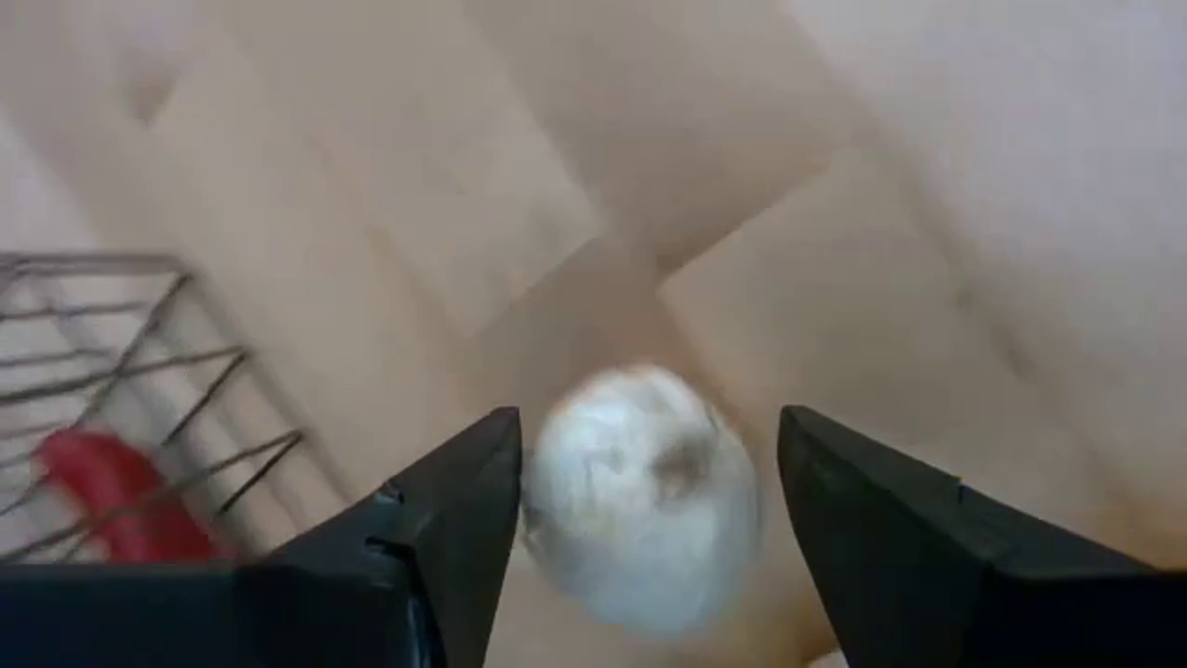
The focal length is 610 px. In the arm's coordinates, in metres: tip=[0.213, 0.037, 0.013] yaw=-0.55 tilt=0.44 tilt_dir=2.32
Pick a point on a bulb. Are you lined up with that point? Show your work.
Bulb: at (640, 500)
Going straight down, the gripper lands at: (651, 435)
Error right in the image: about 0.005 m
Error up in the image: about -0.002 m
Image right, in the arm's axes = (cos(yaw), sin(yaw)) = (cos(-0.55), sin(-0.55)) = (0.853, -0.523)
Image up, in the arm's axes = (-sin(yaw), cos(yaw)) = (0.523, 0.853)
Move = error right * image right + error up * image up = 0.005 * (0.853, -0.523) + (-0.002) * (0.523, 0.853) = (0.003, -0.004) m
Goal = tip + move = (0.213, 0.037) + (0.003, -0.004) = (0.216, 0.033) m
Length of the move = sqrt(0.003^2 + (-0.004)^2) = 0.005 m
Lined up (within 0.02 m)? 0.005 < 0.02, so yes
